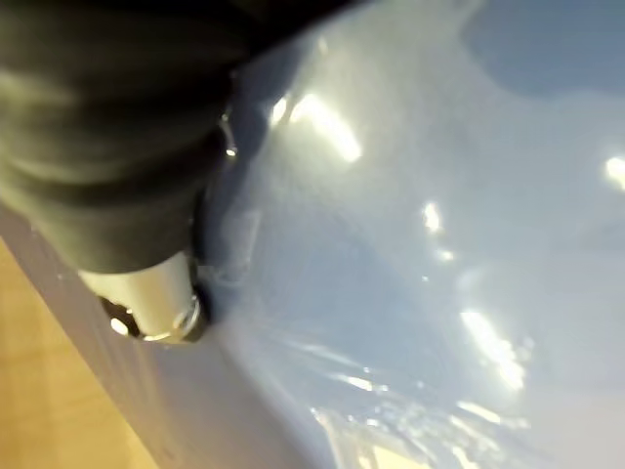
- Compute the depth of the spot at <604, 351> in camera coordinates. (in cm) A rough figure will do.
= 10
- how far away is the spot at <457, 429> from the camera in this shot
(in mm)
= 147
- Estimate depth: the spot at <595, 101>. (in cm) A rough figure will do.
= 9
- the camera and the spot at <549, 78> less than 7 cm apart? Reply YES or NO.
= NO
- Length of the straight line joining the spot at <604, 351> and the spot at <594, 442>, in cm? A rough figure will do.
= 5
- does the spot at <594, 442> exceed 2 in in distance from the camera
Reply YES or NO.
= YES
